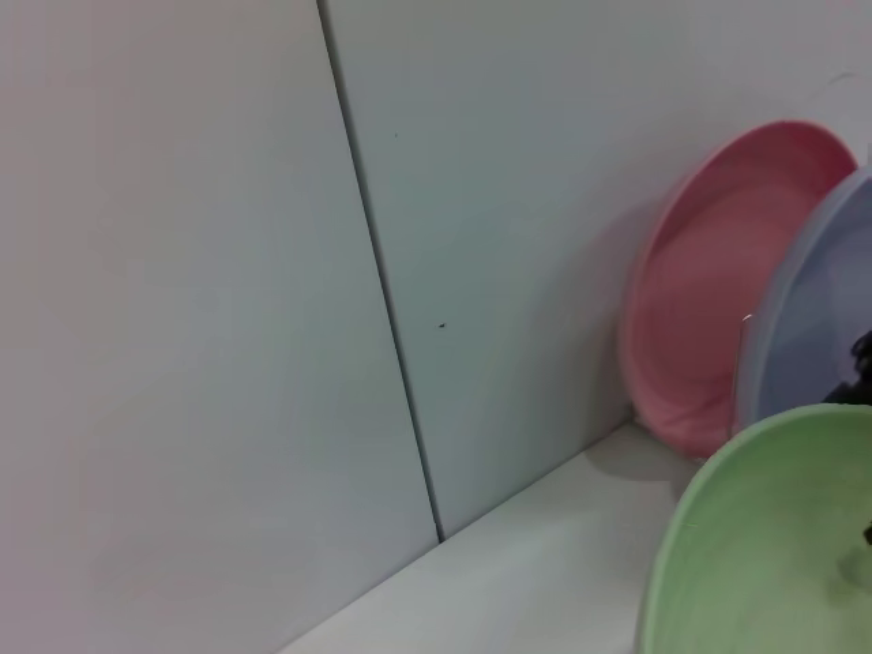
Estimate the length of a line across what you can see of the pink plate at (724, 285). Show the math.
Real size ≈ 18.3 cm
Edges: (646, 425), (791, 121)
Size in pixels = √((791 − 646)² + (425 − 121)²) = 337 px
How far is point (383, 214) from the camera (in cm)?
38.6
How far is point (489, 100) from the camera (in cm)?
39.7
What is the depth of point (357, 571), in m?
0.460
